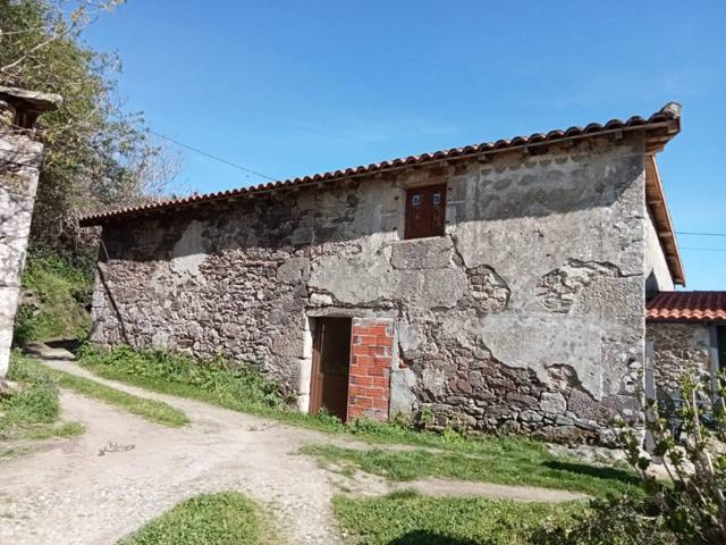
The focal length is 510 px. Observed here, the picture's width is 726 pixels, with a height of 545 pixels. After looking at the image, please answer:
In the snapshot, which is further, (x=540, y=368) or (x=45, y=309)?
(x=45, y=309)

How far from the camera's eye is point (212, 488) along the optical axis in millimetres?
4113

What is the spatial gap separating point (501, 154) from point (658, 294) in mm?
4917

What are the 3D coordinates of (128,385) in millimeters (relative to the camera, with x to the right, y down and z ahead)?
(-4108, 1979, 9023)

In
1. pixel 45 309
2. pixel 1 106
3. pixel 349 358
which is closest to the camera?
pixel 1 106

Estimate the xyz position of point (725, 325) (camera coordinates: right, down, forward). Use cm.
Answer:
(631, 92, 895)

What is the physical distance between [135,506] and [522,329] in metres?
4.91

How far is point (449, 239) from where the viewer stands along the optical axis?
7527 millimetres

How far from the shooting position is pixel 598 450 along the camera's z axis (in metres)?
6.09

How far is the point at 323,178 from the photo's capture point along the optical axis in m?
8.54

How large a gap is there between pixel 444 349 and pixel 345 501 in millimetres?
3557

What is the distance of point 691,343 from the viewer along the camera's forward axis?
9.30 metres

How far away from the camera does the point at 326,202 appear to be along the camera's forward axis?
8.88 metres

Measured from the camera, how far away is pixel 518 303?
6820 millimetres

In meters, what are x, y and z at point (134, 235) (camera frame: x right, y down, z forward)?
(-5.21, -0.84, 11.73)

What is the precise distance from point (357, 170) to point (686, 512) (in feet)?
21.6

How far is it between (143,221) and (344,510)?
31.5 ft

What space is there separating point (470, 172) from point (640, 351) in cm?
329

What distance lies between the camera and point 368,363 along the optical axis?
788cm

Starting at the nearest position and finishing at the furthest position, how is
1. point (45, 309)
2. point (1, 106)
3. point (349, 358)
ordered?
point (1, 106) < point (349, 358) < point (45, 309)

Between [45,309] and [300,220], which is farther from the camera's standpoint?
[45,309]

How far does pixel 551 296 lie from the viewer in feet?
21.7

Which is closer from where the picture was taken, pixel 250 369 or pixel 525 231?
pixel 525 231
